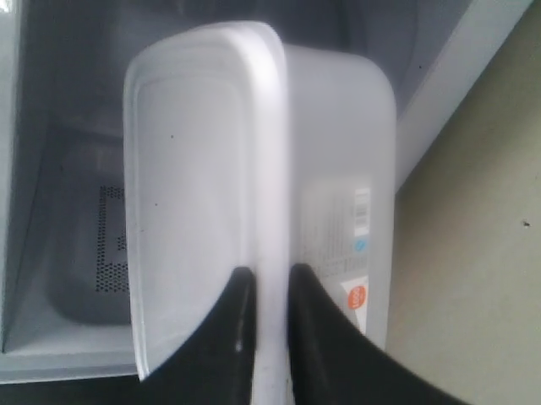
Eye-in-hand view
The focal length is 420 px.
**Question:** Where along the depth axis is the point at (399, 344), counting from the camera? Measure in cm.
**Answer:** 28.5 cm

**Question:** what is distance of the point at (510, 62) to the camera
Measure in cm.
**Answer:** 24.5 cm

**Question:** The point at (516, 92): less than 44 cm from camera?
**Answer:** yep

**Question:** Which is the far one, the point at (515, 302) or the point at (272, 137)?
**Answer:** the point at (515, 302)

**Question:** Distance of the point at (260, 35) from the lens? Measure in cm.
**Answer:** 11.6 cm

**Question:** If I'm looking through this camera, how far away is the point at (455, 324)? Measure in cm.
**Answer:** 25.0 cm

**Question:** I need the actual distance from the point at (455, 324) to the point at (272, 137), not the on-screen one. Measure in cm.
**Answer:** 20.3 cm

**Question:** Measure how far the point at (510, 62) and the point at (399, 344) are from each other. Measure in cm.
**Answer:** 19.2 cm

